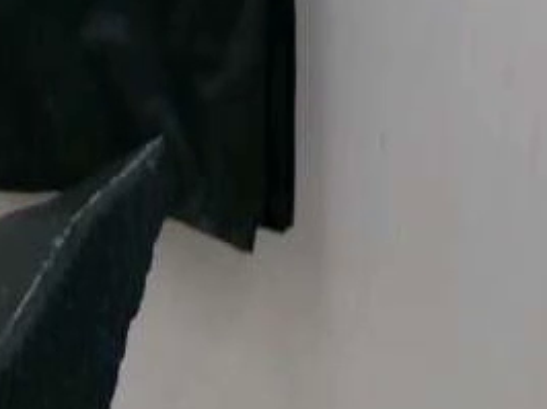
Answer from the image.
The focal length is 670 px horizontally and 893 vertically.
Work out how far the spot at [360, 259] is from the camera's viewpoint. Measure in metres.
0.577
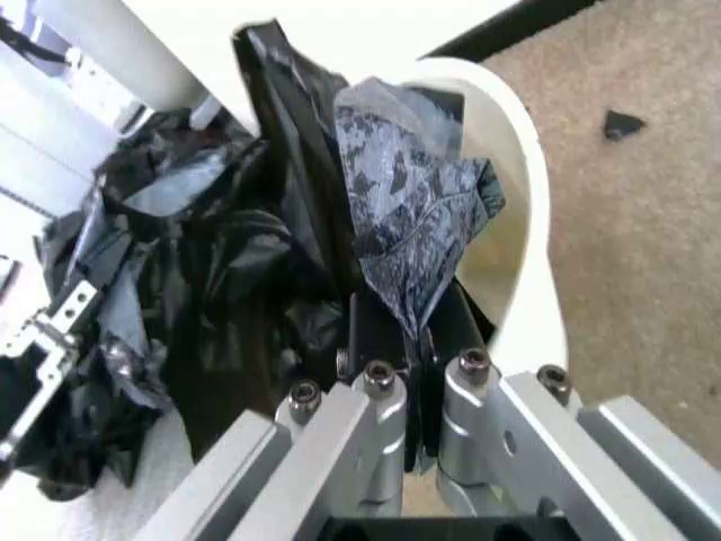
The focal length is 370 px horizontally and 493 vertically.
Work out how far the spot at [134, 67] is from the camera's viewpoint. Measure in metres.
0.988
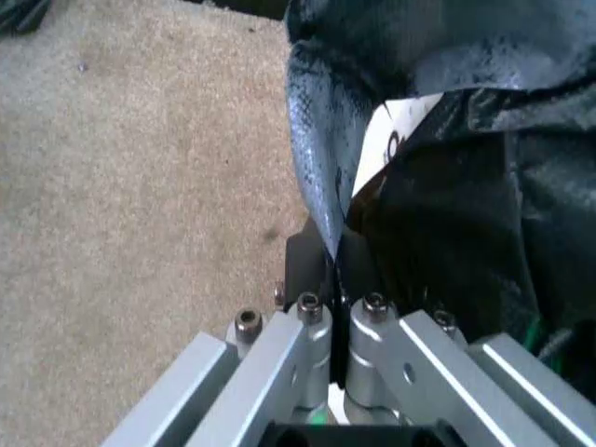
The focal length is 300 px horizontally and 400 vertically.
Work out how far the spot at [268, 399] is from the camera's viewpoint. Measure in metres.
0.066
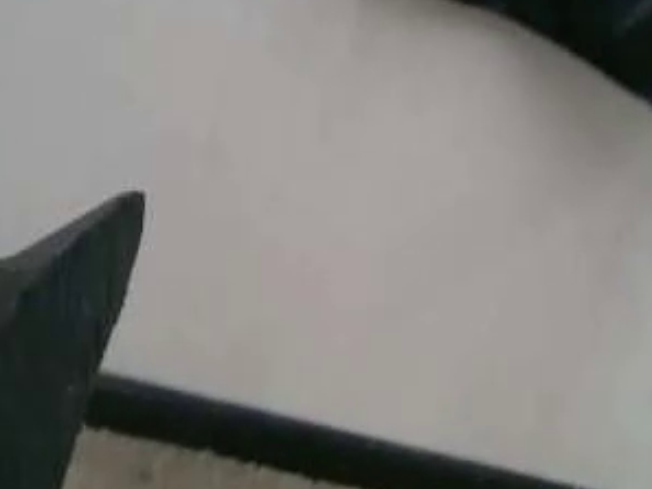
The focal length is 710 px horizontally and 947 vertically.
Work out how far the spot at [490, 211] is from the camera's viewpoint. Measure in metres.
0.588
